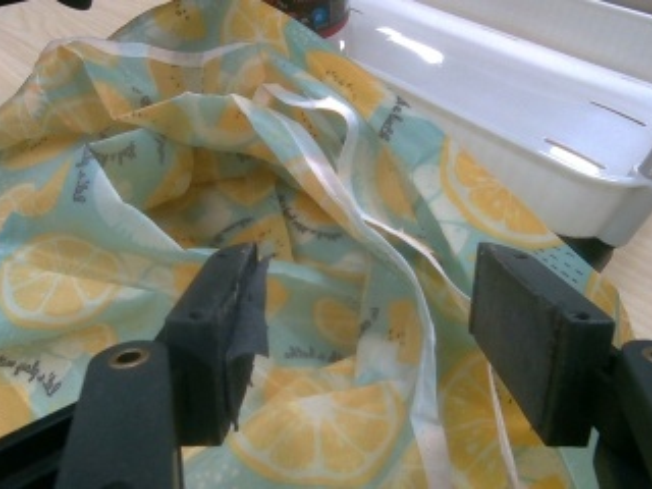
Do you think the spot at 545,351 or the spot at 341,161 is closer to the camera? The spot at 545,351.
Do you think the spot at 404,227 or the spot at 25,33 is closer to the camera? The spot at 404,227.
Do you think the spot at 600,373 or the spot at 320,288 is closer to the camera? The spot at 600,373.
Quick one: depth of the spot at 569,416? Approximately 72 mm.
